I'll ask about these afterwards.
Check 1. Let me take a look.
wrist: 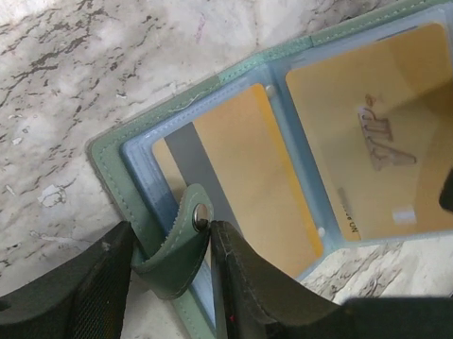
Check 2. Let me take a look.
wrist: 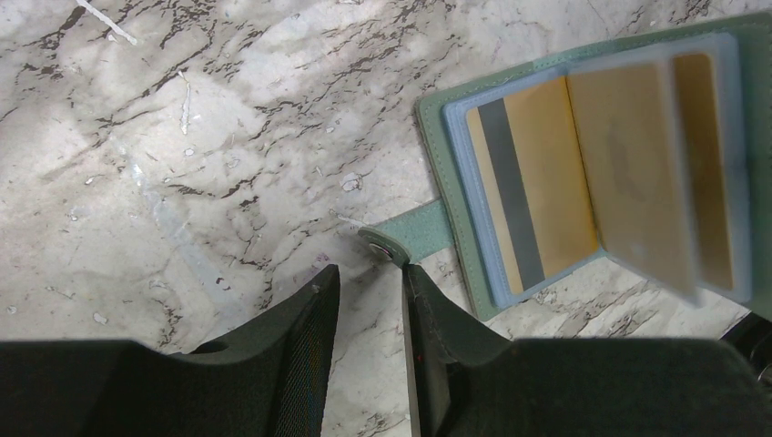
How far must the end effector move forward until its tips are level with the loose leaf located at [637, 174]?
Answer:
30 millimetres or so.
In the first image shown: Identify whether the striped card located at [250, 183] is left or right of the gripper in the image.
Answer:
Right, no doubt.
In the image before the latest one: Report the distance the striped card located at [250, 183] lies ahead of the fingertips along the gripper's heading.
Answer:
The striped card located at [250, 183]: 26 millimetres.
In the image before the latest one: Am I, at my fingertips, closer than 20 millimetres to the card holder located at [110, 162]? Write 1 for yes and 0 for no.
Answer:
0
